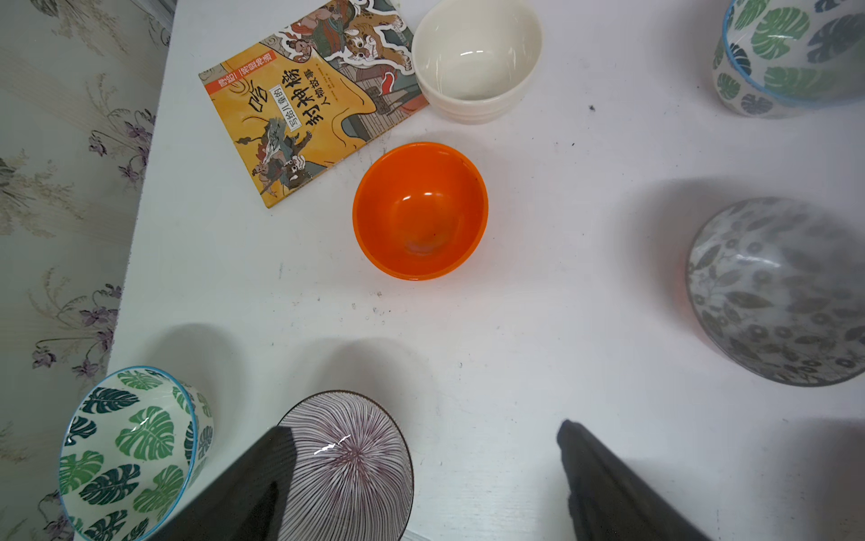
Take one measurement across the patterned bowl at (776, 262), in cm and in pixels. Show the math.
Actual size ~ 13.0 cm
Edge pixels: (775, 198), (775, 380)
Apparent size = 380 - 198 = 182 px
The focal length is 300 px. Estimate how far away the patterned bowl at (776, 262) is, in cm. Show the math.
Depth = focal length * actual size / apparent size = 300 * 13.0 / 182 = 21.4 cm
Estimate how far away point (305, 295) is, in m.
0.30
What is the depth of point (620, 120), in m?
0.29
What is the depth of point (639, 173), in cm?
28.0
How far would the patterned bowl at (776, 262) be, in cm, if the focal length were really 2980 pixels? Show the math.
Depth = focal length * actual size / apparent size = 2980 * 13.0 / 182 = 212.9 cm
